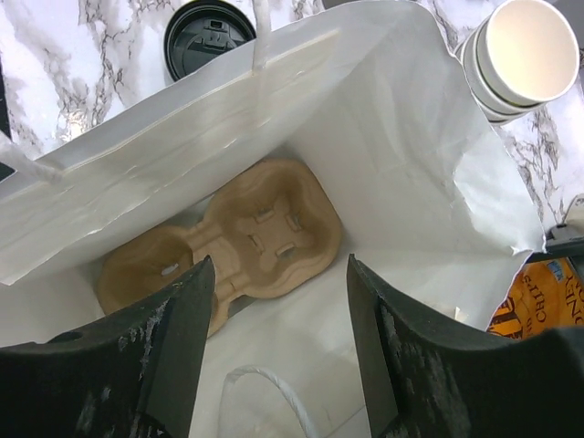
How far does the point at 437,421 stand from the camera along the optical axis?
0.061m

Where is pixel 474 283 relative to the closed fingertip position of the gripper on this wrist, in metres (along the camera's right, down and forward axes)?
(0.087, 0.009, 0.012)

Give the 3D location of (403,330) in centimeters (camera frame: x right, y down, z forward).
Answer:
(2.3, 2.3, 7.6)

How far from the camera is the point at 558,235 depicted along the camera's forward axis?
44.8 centimetres

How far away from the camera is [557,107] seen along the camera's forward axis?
1.614 feet

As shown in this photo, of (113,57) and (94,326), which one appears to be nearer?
(94,326)

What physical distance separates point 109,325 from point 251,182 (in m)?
0.223

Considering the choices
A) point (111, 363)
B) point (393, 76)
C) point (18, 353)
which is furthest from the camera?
point (393, 76)

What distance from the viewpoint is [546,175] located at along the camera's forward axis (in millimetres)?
478

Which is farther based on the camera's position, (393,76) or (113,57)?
(113,57)

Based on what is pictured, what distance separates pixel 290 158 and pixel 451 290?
0.177 metres

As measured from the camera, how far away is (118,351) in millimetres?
68

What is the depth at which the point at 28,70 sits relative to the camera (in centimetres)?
33.9

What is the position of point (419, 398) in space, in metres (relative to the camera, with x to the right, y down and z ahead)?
(0.022, 0.032, 0.064)

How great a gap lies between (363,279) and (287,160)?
0.200 meters

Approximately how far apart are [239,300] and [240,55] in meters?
0.241

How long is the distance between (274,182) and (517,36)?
0.753 ft

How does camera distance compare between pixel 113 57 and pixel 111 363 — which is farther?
pixel 113 57

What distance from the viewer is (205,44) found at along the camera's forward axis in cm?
34.9

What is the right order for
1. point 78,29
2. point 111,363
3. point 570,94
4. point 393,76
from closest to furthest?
point 111,363
point 393,76
point 78,29
point 570,94

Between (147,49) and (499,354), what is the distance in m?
0.416

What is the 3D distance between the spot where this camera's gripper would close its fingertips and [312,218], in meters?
0.167

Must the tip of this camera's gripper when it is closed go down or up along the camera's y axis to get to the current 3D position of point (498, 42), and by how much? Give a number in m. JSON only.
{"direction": "up", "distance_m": 0.160}

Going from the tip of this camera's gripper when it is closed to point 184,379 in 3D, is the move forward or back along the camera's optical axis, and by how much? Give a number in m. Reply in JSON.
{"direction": "back", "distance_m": 0.042}

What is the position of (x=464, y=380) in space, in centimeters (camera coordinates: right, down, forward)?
(2.4, 2.2, 5.0)

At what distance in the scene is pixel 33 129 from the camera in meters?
0.336

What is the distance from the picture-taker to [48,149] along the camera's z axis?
0.338m
